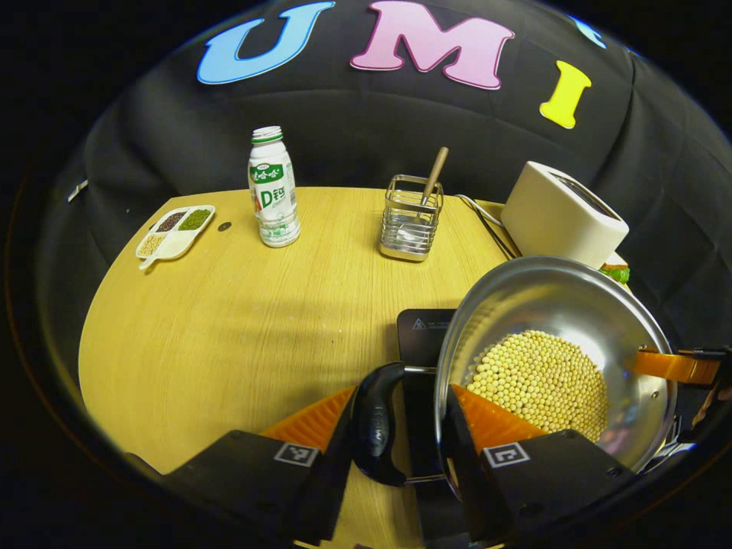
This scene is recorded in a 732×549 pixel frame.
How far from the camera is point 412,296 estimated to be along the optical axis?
0.997ft

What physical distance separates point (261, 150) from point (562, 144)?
29.71 inches

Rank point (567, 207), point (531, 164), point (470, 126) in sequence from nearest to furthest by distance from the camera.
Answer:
point (567, 207) → point (531, 164) → point (470, 126)

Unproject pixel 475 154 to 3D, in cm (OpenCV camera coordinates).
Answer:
(26.7, -35.6, 51.1)

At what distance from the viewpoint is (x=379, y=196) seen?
1.625 ft

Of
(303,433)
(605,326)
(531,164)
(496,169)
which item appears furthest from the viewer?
(496,169)

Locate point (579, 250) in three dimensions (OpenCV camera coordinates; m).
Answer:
(0.287, -0.040, 0.236)

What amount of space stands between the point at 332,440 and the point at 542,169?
46.3cm

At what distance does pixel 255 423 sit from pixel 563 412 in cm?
29.2

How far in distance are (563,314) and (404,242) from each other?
23.0 centimetres

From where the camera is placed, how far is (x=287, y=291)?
30.4 centimetres

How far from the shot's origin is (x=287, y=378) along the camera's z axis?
221 mm

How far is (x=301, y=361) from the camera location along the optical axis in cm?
23.6

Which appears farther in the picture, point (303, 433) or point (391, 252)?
point (391, 252)

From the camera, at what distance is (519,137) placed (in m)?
0.450

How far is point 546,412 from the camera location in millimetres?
134

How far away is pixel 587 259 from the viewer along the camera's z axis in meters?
0.237

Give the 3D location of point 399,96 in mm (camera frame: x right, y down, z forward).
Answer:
(53, -462, 412)

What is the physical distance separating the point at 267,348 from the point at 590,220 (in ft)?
1.407

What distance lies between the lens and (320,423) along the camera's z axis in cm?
9.1

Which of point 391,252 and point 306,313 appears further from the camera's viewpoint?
point 391,252

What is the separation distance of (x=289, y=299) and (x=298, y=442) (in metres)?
0.235
